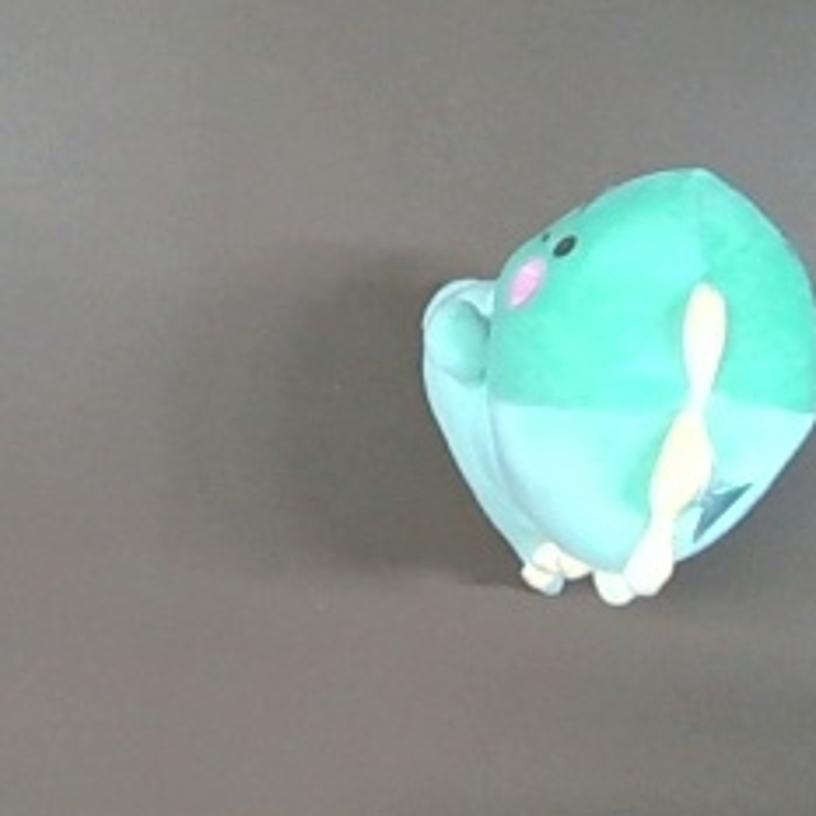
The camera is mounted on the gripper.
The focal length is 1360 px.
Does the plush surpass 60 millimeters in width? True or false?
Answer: true
